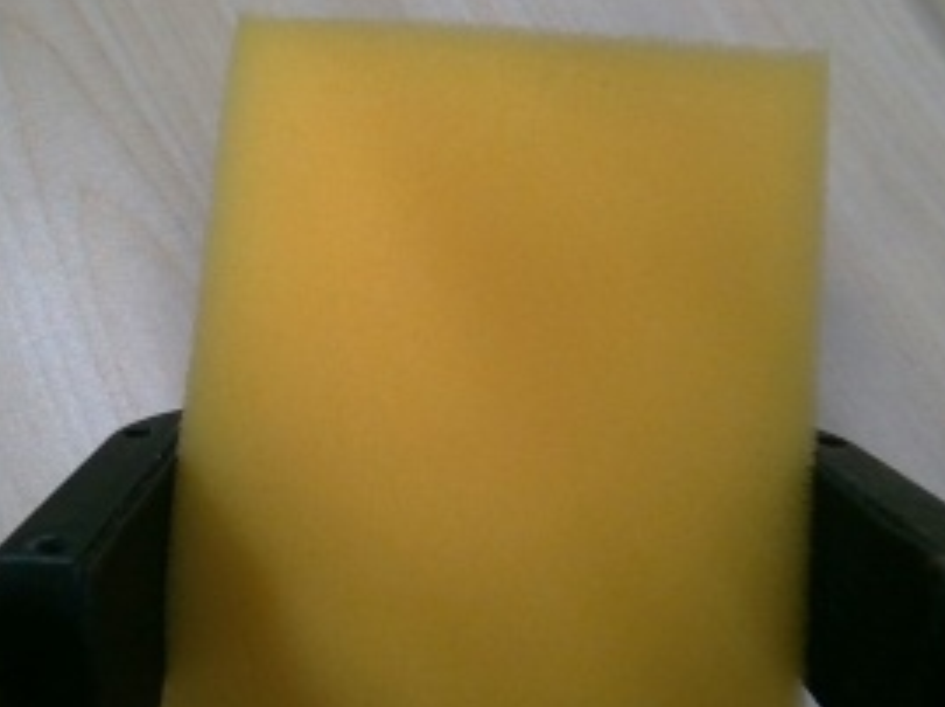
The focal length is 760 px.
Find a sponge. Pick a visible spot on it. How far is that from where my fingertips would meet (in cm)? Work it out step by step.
Where the fingertips would meet: at (454, 443), depth ≈ 11.2 cm
Sponge: at (495, 435), depth ≈ 8.0 cm
Forward = object depth − fingertip depth = 8.0 − 11.2 = -3.2 cm
Right of the fingertips ≈ 0.2 cm
Down from the fingertips ≈ -0.3 cm
Total distance = √(forward² + right² + down²) = √((-3.2)² + 0.2² + (-0.3)²) = 3.2 cm
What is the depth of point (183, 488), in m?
0.08
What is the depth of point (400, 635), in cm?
7.9
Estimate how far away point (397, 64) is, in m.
0.08
